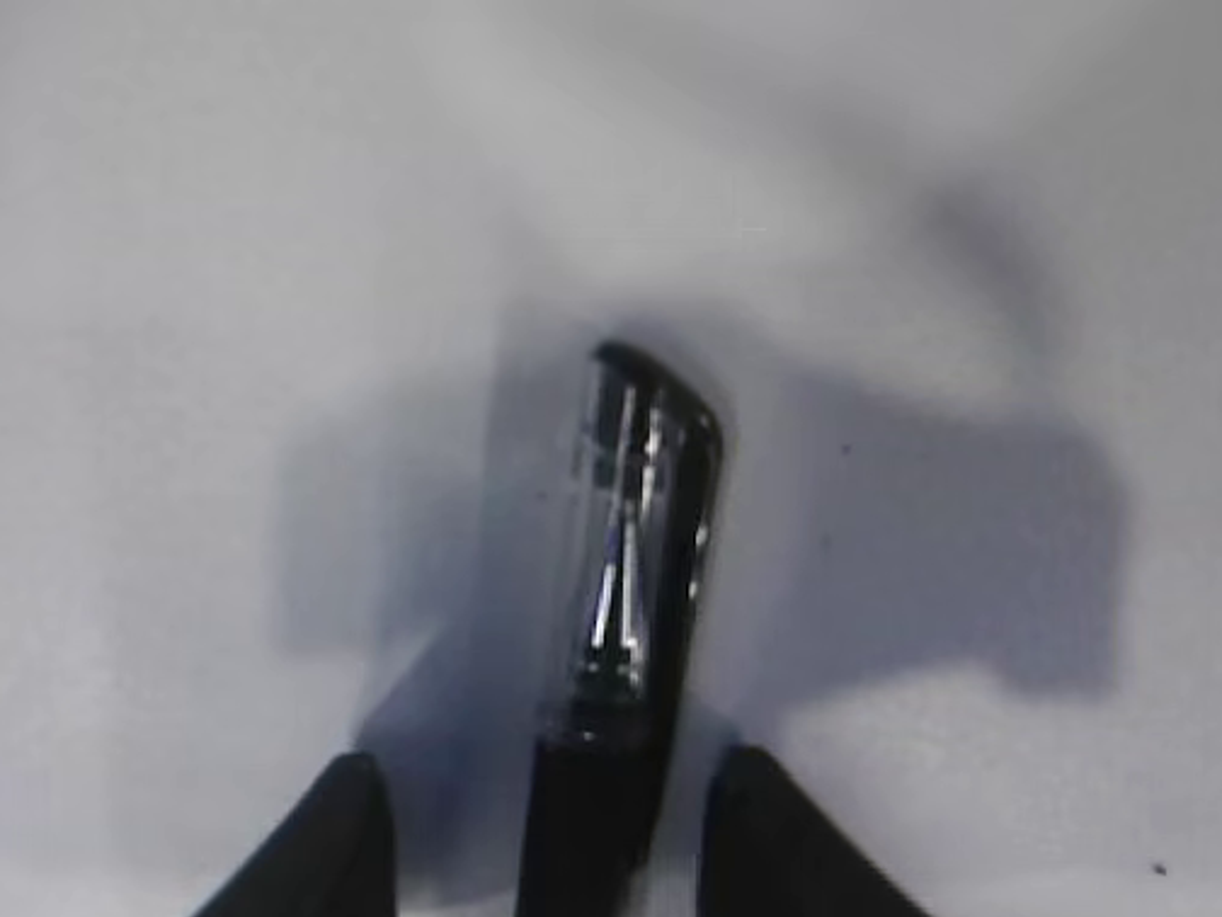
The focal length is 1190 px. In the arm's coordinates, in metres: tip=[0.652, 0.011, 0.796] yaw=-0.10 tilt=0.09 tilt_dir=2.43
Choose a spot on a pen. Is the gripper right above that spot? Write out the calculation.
Pen: pixel (619, 658)
Going straight down, the gripper lands at: (538, 785)
Error right in the picture ≈ 0.007 m
Error up in the picture ≈ 0.018 m
Picture right, in the arm's axes = (cos(yaw), sin(yaw)) = (cos(-0.10), sin(-0.10)) = (0.995, -0.100)
Picture up, in the arm's axes = (-sin(yaw), cos(yaw)) = (0.100, 0.995)
Move = error right * picture right + error up * picture up = 0.007 * (0.995, -0.100) + 0.018 * (0.100, 0.995) = (0.009, 0.017) m
New position = tip + move = (0.652, 0.011) + (0.009, 0.017) = (0.661, 0.028) m
Distance to move = sqrt(0.009^2 + 0.017^2) = 0.019 m
Lined up (within 0.02 m)? 0.019 < 0.02, so yes
